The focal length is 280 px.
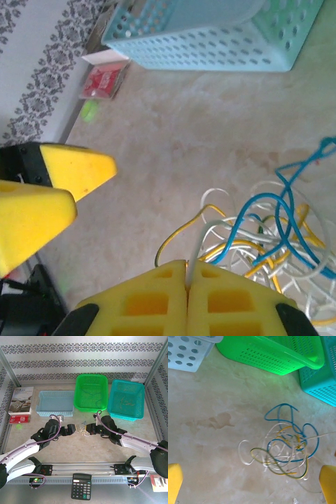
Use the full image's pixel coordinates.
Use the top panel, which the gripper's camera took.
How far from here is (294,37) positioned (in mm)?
238

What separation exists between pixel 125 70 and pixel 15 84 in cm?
25.7

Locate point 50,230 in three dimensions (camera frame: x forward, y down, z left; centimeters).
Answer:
(12.2, 2.7, 5.1)

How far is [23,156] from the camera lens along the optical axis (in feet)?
0.751

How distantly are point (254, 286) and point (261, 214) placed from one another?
16.9cm

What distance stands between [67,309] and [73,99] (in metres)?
0.467

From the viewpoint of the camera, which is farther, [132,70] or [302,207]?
[132,70]

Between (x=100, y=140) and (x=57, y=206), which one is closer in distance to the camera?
(x=57, y=206)

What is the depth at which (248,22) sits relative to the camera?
0.202 m

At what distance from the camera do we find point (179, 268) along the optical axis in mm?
82

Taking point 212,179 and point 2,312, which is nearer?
point 212,179

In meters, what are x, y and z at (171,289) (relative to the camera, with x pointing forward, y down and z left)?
(0.070, 0.031, -0.001)

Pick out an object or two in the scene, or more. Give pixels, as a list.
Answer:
- cables (278, 235)

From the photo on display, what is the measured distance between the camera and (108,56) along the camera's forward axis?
544 millimetres

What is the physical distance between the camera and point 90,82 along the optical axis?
61.9cm

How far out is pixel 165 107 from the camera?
0.385 meters

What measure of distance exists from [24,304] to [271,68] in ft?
1.403

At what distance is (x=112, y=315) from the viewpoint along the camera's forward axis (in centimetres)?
6.0
